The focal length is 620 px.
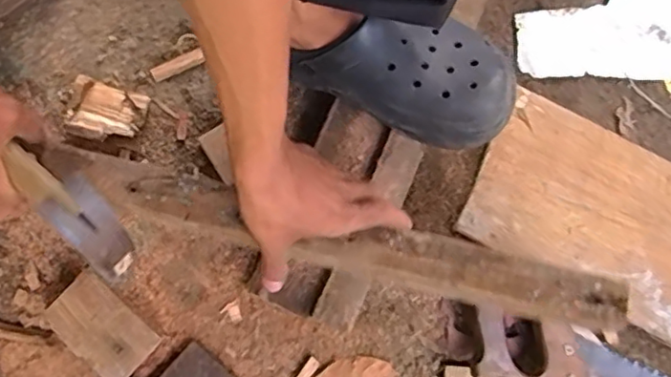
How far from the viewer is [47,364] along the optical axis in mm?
582

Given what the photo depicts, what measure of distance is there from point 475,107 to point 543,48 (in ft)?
0.69

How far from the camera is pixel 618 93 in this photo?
70.0 centimetres

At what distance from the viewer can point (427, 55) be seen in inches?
22.10

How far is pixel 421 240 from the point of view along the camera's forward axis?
0.53 metres

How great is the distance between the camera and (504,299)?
0.52m

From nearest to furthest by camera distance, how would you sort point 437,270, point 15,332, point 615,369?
point 437,270, point 15,332, point 615,369

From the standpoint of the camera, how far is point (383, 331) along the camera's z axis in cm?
63.2

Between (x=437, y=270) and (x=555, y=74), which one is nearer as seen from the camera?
(x=437, y=270)

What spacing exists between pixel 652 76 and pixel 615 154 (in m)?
0.10

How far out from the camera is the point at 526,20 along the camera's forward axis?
713 millimetres

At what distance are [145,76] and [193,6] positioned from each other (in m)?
0.32

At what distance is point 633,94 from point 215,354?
1.700 ft

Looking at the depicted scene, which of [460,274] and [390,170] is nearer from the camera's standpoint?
[460,274]

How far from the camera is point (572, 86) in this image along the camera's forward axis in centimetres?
69.9

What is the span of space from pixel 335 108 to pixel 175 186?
191 millimetres

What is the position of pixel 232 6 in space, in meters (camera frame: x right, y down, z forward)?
(-0.056, -0.099, 0.327)

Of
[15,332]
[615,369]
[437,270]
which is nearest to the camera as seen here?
[437,270]

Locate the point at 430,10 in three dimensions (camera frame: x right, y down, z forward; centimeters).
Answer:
(7.1, -13.4, 46.9)

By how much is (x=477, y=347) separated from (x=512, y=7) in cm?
38.0

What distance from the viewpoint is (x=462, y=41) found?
56.8 cm

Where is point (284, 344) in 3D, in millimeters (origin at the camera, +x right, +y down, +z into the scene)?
(-51, 152, 618)

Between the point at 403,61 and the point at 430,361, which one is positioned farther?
the point at 430,361
